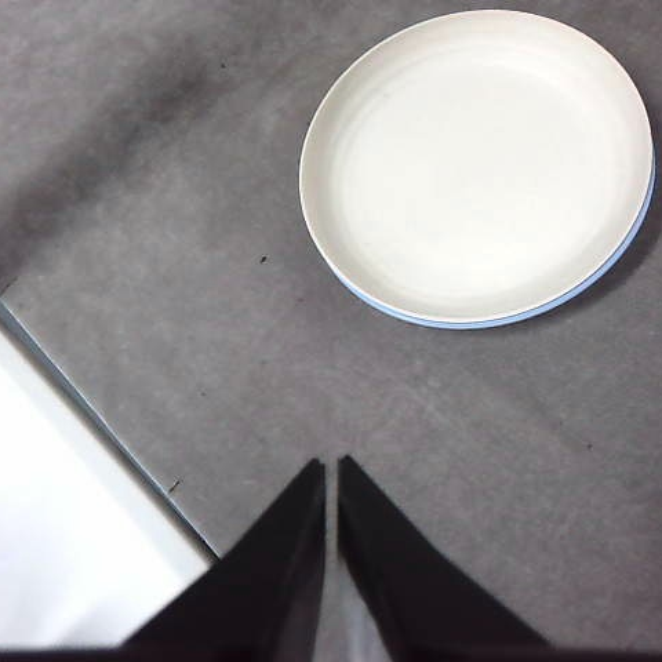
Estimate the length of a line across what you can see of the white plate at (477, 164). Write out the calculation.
True size: about 20.0 cm
Edges: (307, 225), (645, 113)
Apparent size = sqrt((645 - 307)^2 + (225 - 113)^2) = 356 px
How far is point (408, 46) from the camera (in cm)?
41.4
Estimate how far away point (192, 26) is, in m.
0.516
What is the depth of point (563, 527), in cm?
31.3
